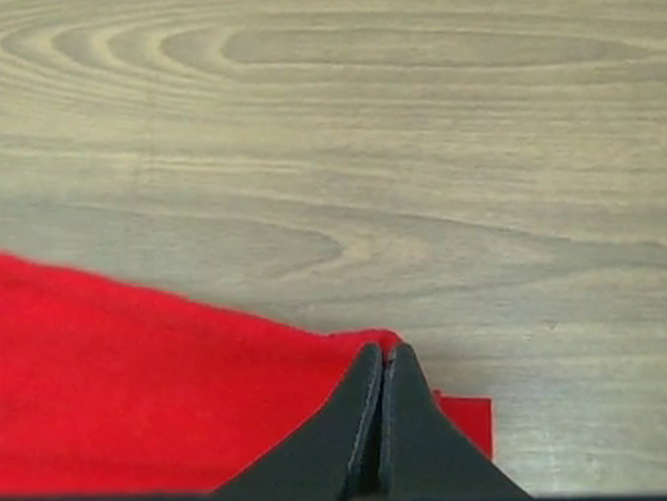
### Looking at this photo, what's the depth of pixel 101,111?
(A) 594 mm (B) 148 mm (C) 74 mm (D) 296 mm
(D)

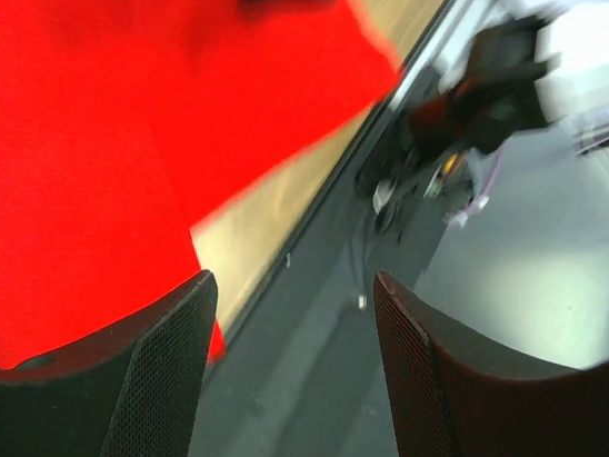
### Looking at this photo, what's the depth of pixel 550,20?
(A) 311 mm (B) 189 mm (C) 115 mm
(A)

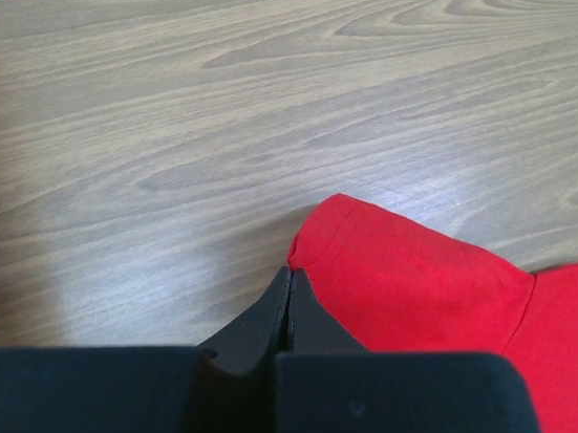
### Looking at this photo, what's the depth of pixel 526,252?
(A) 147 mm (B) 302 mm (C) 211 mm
(B)

